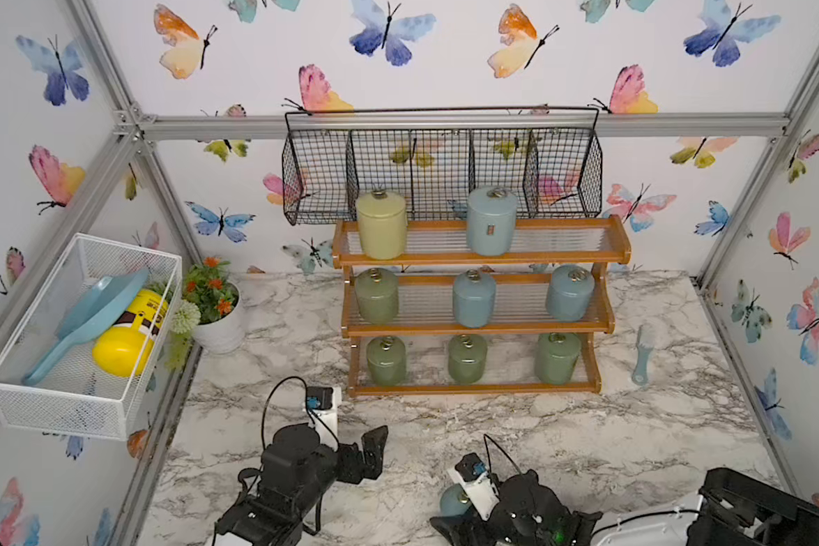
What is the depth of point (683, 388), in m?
1.050
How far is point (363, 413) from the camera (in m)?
1.019
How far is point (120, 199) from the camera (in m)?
0.975
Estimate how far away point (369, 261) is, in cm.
86.3
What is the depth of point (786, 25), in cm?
84.6
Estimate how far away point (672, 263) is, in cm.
124.0
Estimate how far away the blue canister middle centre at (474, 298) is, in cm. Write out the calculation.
True size: about 10.5 cm
Edges: (474, 269), (474, 327)
Apparent size = 327 - 269 = 58 px
Focal length: about 530 px
Depth = focal length * true size / apparent size = 530 * 10.5 / 58 = 95.9 cm
